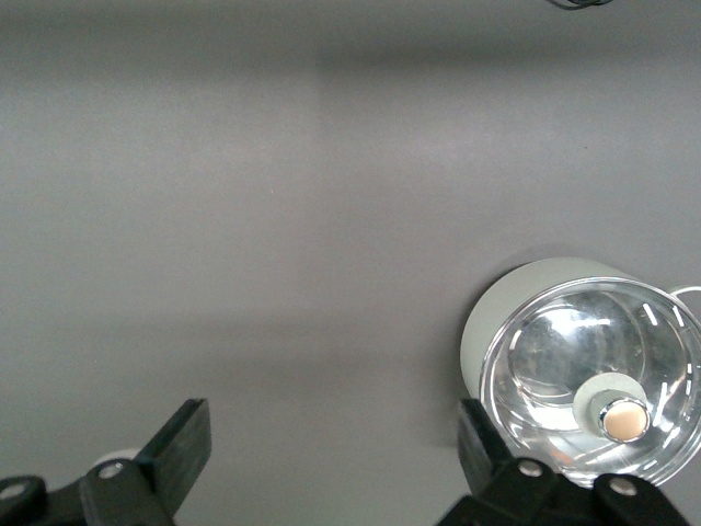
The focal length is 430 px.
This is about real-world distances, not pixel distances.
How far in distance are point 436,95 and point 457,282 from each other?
0.791 ft

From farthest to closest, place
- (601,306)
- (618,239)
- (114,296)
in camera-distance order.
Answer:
1. (114,296)
2. (618,239)
3. (601,306)

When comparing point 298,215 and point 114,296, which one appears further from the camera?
point 114,296

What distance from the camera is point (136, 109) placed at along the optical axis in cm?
56.4

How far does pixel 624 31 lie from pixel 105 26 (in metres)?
0.65

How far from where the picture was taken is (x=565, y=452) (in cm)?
47.6

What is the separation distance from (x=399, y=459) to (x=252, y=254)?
36.2 centimetres

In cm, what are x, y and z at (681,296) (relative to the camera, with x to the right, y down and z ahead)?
(42.7, 4.1, 54.6)

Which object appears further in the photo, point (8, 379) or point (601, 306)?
point (8, 379)

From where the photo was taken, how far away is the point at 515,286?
0.49 m

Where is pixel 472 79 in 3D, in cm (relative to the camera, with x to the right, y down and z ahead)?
(14.9, -23.1, 52.6)

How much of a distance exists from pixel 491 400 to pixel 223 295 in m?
0.37

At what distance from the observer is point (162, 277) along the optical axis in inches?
23.50

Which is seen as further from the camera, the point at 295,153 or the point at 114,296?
the point at 114,296

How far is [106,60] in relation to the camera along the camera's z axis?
21.93 inches

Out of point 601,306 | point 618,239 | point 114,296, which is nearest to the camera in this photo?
point 601,306

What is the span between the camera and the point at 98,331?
2.023ft

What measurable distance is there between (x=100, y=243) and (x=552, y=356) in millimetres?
629

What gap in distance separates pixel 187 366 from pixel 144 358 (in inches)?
2.63

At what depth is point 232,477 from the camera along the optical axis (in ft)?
2.09

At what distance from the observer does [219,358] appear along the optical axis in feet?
2.00

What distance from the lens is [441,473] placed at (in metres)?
0.61

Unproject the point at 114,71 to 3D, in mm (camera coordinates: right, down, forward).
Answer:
(-318, -257, 558)
